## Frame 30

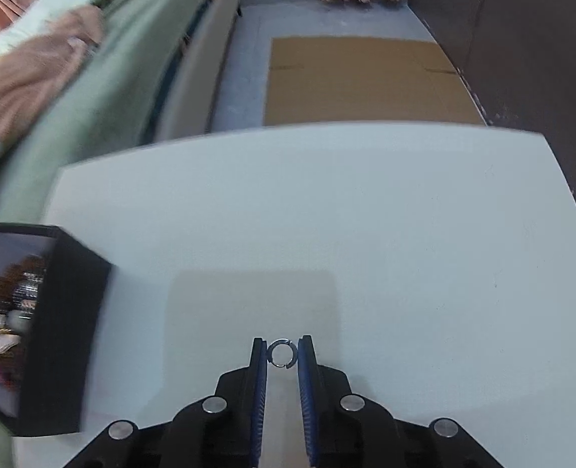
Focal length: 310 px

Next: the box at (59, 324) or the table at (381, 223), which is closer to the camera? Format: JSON {"estimate": "box"}
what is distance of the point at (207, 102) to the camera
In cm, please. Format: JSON {"estimate_cm": 73.2}
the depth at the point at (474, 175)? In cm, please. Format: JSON {"estimate_cm": 18.5}
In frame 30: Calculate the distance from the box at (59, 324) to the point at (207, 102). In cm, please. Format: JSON {"estimate_cm": 72.6}
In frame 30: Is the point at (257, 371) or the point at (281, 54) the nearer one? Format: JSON {"estimate": "point at (257, 371)"}
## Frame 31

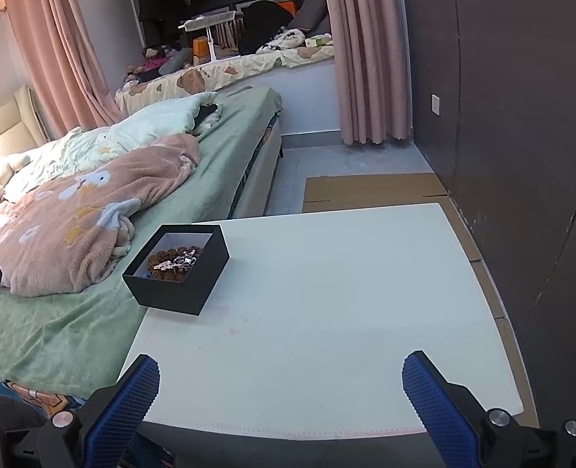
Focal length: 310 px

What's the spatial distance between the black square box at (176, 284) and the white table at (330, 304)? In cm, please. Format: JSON {"estimate_cm": 18.8}
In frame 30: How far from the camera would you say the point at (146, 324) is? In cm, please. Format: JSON {"estimate_cm": 16.4}
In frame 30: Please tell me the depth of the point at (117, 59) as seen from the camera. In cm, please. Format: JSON {"estimate_cm": 35.6}
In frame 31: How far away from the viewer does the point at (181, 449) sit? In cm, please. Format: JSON {"estimate_cm": 33.5}
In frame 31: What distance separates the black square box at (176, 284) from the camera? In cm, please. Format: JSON {"estimate_cm": 35.1}
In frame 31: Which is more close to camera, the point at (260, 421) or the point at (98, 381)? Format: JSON {"estimate": "point at (260, 421)"}
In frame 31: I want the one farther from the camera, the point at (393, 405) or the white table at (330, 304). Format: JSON {"estimate": "white table at (330, 304)"}
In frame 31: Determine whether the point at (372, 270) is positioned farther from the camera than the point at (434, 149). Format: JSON {"estimate": false}
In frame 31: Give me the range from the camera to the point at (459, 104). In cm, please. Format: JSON {"estimate_cm": 103.3}
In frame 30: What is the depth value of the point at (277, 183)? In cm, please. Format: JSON {"estimate_cm": 19.7}
